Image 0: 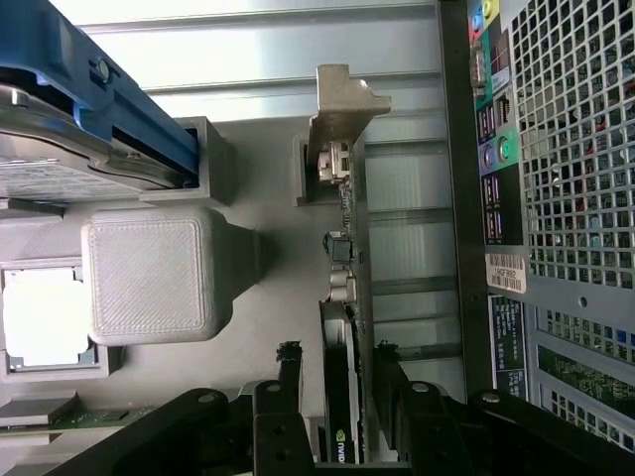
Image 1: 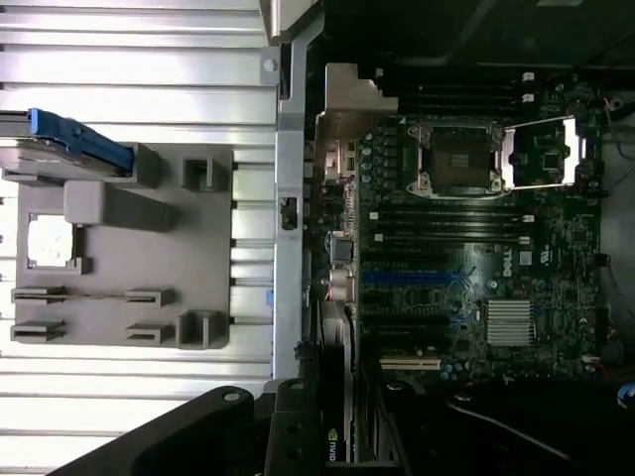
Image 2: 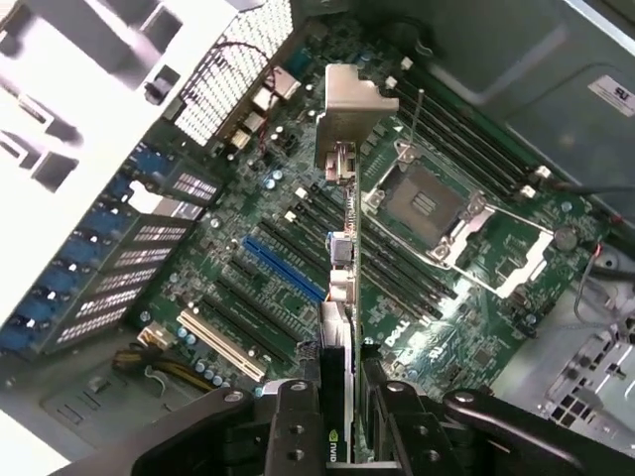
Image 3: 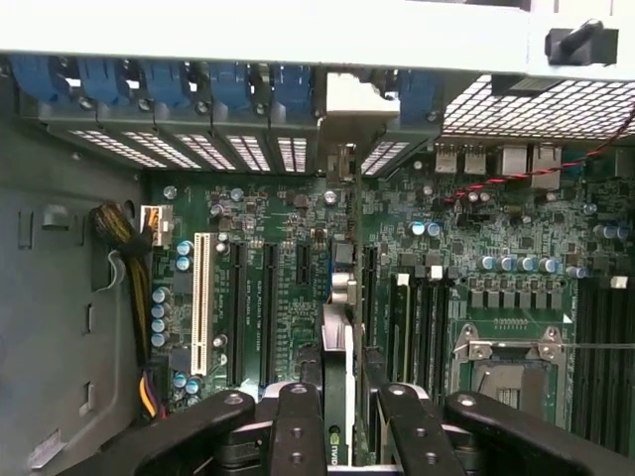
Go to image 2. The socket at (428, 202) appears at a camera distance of 13 in.
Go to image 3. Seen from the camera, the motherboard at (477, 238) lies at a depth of 10 in.
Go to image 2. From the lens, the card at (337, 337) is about 6 in away.
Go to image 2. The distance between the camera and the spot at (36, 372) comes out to 9 in.
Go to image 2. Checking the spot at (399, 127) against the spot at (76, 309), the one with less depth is the spot at (76, 309).
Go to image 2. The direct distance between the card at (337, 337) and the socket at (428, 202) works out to 9 in.
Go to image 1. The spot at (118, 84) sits 16 in from the camera.
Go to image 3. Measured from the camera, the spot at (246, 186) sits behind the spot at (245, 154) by 2 in.
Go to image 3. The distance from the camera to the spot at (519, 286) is 10 in.
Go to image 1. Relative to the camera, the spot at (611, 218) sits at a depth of 16 in.
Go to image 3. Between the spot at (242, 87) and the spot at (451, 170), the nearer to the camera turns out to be the spot at (242, 87).
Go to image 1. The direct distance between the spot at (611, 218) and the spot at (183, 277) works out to 17 in.
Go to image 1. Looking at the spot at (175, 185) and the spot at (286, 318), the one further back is the spot at (175, 185).
